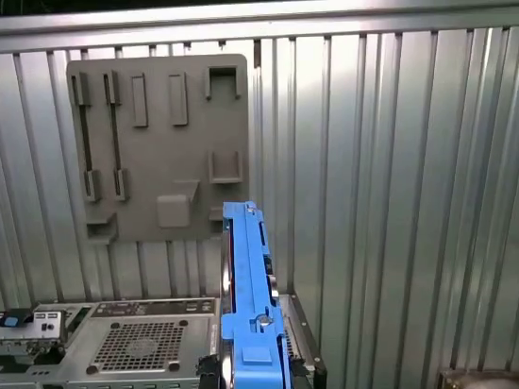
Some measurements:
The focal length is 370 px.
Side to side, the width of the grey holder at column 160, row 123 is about 20 cm.
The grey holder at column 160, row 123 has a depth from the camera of 44 cm.
